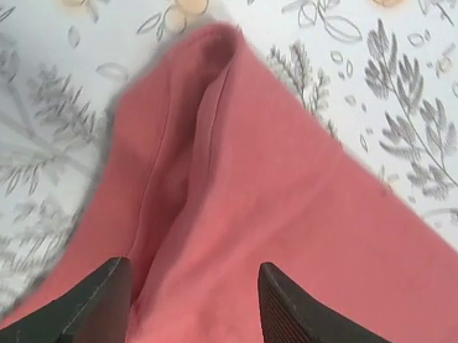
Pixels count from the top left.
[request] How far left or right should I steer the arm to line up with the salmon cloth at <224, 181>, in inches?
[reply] It comes to 0.5 inches to the right.
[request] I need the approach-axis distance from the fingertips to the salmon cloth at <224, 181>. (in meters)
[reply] I'd say 0.053 meters.
